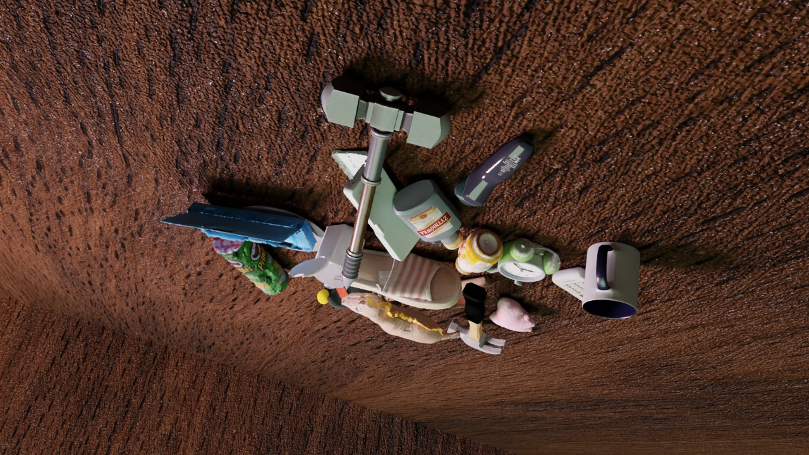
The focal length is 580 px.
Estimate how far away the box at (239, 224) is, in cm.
105.1
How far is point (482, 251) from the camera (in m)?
0.936
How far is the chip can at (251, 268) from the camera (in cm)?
124.4
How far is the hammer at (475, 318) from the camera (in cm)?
120.2
